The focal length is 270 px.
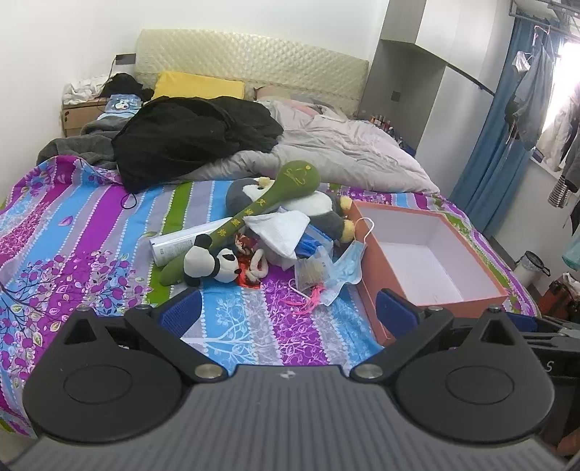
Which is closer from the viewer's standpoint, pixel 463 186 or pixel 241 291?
pixel 241 291

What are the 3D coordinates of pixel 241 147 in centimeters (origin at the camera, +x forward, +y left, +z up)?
(83.2, 15.3, 25.7)

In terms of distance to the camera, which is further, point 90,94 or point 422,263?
point 90,94

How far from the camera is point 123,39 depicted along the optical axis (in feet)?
4.571

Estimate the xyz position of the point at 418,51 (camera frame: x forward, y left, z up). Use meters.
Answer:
(1.595, -0.998, 1.359)

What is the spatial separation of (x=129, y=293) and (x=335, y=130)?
1.180 metres

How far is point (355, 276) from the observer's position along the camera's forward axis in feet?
1.761

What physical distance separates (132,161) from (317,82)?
171.3cm

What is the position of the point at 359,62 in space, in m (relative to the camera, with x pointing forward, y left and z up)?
(1.882, -0.576, 1.356)

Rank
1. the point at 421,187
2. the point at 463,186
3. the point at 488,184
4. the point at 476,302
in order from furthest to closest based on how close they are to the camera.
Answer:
the point at 463,186 > the point at 488,184 > the point at 421,187 > the point at 476,302

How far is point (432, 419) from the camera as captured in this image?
3.9cm

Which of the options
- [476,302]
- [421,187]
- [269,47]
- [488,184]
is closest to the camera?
[476,302]

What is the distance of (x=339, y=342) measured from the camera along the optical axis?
0.442 m

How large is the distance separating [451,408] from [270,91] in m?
2.095

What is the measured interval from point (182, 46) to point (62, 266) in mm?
1809

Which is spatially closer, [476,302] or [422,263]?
[476,302]

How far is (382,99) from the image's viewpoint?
211.7cm

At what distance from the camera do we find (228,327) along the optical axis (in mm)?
434

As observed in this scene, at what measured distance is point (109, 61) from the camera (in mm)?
1446

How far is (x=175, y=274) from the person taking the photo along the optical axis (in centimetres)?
48.3

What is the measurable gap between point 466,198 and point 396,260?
2.219m

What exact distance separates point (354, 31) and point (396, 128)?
3.137 ft

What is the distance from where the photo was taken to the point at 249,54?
1.698 m
